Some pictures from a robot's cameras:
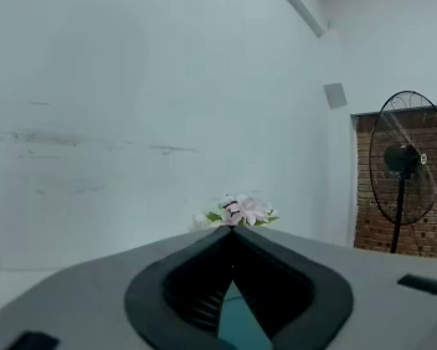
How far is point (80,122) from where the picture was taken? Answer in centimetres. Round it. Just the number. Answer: 34
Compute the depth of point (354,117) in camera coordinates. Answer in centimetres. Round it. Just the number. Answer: 132
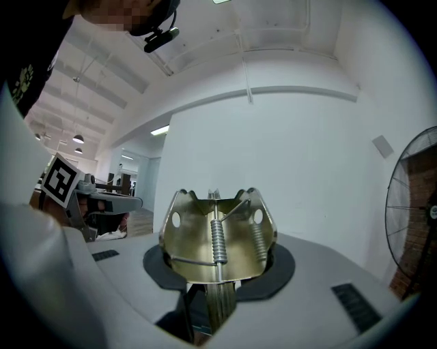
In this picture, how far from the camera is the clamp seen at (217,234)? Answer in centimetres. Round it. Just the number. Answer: 9
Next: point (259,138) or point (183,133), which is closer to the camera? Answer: point (259,138)
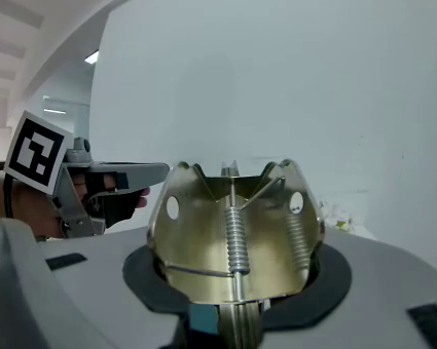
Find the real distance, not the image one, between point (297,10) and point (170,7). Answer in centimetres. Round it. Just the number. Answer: 65
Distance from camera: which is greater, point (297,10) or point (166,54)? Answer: point (166,54)
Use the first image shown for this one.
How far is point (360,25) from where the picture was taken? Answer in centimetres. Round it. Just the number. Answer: 107
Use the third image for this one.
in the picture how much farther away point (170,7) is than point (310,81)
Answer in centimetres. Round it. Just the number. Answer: 10
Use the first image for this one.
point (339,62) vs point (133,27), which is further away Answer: point (339,62)
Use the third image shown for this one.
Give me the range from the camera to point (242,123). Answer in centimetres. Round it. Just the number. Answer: 51
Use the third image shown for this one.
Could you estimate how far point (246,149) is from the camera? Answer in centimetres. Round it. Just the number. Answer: 52
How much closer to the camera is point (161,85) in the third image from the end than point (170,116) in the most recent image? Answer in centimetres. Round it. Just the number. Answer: 15
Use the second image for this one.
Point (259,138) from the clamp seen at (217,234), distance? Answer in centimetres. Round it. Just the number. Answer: 81
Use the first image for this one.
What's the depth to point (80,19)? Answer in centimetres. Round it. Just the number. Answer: 28
